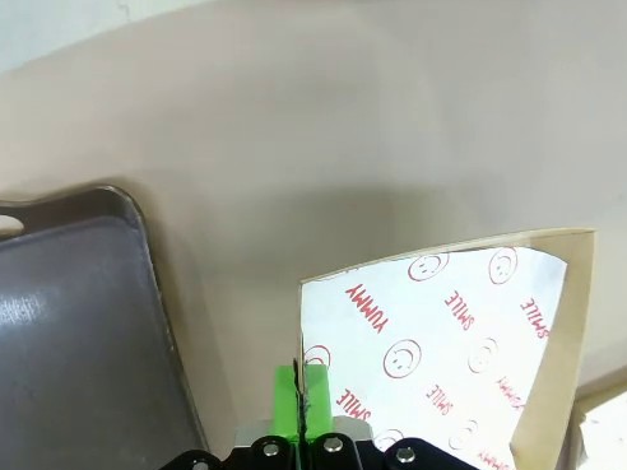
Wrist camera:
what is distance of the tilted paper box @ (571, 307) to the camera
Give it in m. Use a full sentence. The tilted paper box @ (571, 307) sits 0.171 meters from the camera.
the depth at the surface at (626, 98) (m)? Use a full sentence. The surface at (626, 98) is at a depth of 0.279 meters.
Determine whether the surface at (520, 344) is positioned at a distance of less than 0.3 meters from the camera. yes
